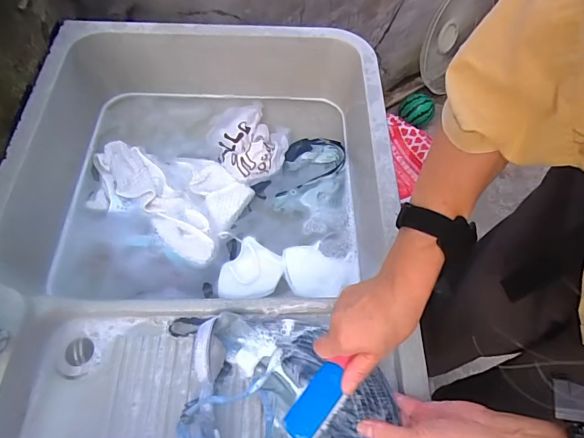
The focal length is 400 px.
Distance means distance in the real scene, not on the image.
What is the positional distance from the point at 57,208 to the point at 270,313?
0.42m

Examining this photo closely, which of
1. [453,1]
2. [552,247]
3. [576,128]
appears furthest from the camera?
[453,1]

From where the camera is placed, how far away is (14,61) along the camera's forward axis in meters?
0.62

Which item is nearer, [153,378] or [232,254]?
[153,378]

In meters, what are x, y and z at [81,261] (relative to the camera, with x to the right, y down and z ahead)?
(-0.338, 0.069, 0.651)

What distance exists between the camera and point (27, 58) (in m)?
0.66

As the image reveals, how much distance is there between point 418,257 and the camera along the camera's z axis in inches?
14.36

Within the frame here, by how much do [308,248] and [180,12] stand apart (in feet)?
2.24

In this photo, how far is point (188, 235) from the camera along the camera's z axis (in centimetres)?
68.0

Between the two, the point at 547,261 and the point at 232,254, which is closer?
the point at 547,261

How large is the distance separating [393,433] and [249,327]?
0.20m

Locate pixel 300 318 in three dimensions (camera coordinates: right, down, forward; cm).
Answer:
(1.0, 12.6, 51.1)

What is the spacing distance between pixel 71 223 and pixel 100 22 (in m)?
0.38

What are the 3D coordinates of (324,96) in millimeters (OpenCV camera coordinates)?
(70, -260, 858)

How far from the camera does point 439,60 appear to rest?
1.95 m

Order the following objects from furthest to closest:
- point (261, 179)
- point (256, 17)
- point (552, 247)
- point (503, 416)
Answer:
point (256, 17) → point (261, 179) → point (552, 247) → point (503, 416)

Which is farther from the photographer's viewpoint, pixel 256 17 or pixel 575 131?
pixel 256 17

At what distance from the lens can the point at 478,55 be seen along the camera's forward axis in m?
0.31

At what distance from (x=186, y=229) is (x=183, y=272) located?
0.08 m

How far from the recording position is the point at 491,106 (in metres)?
0.33

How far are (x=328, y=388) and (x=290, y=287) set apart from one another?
0.802 feet

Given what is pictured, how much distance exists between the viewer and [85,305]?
0.52 meters

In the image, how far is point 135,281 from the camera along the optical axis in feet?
2.10
